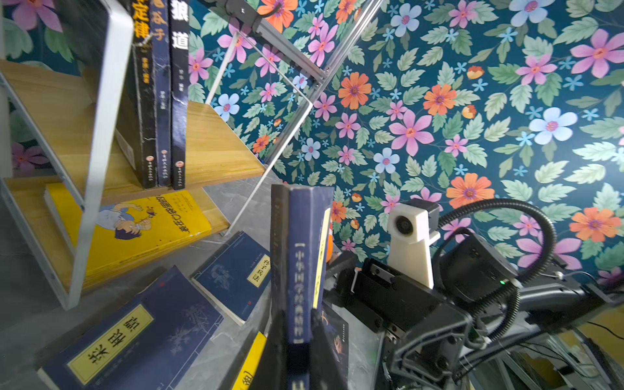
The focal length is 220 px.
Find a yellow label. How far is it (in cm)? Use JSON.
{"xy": [100, 352], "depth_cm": 27.0}
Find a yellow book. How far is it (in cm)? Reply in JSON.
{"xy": [141, 226], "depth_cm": 37.8}
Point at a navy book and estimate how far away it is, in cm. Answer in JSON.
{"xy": [139, 351], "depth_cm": 29.8}
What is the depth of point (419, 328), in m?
0.171
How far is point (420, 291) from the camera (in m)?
0.218
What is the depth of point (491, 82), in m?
0.625
